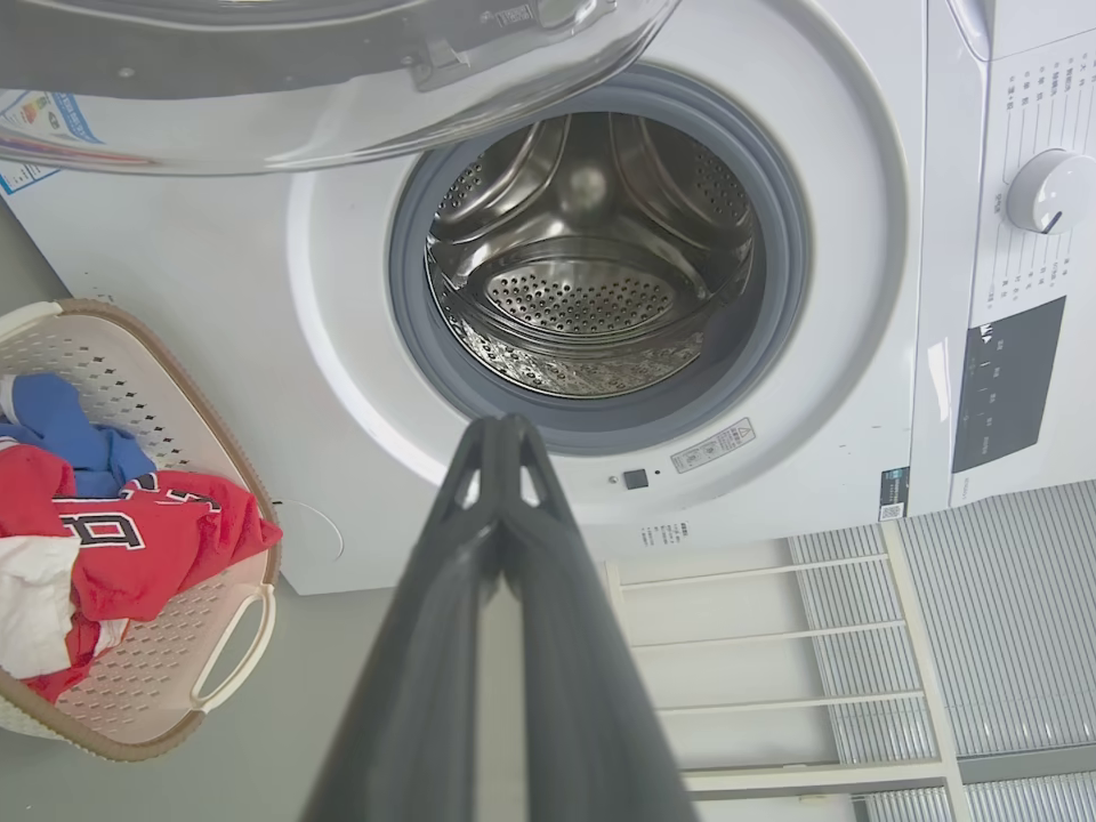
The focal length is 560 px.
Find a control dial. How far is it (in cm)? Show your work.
Location: (1053, 190)
Endpoints: (1041, 233), (1061, 150)
Size in pixels = √((1061 − 1041)² + (233 − 150)²) = 85 px
True size ≈ 5.7 cm
Depth = focal length × true size / size in pixels = 560 × 5.7 / 85 = 37.6 cm
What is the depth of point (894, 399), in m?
0.475
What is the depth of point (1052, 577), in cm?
136.2
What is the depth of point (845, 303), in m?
0.448
